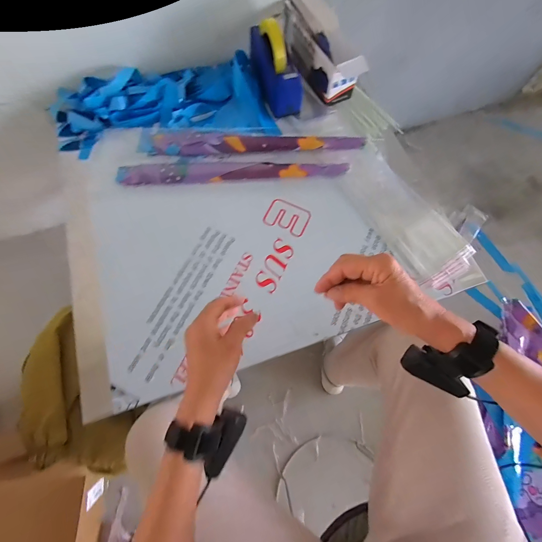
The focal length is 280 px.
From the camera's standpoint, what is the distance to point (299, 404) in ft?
2.88

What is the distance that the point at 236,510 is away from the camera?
0.39 meters

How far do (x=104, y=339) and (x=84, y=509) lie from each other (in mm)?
532

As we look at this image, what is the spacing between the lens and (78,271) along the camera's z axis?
530 mm

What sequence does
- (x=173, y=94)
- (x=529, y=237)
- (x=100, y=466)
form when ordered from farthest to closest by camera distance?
1. (x=529, y=237)
2. (x=173, y=94)
3. (x=100, y=466)

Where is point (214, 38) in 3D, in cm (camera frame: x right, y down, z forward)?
(-17.3, -71.5, 85.5)

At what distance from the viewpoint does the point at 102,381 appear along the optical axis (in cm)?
48.2

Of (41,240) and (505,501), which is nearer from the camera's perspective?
(505,501)

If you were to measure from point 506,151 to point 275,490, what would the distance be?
1.47m

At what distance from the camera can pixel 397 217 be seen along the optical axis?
0.59 meters

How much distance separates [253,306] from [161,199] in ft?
1.01

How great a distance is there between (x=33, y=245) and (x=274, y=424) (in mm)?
1241

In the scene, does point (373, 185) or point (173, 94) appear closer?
point (373, 185)

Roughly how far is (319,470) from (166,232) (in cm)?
78.9

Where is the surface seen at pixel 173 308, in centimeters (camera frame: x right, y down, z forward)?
(-18.7, 7.1, 53.5)

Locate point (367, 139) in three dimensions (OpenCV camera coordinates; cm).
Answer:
(23.1, -31.3, 66.3)

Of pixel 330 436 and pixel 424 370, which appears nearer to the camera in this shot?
pixel 424 370

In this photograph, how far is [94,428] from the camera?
0.52m

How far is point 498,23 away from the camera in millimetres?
1111

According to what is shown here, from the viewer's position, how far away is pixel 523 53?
1.12 meters

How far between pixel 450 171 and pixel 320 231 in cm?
96.1

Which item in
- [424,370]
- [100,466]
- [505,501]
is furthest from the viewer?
[100,466]

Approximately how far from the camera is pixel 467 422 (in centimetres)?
40.4
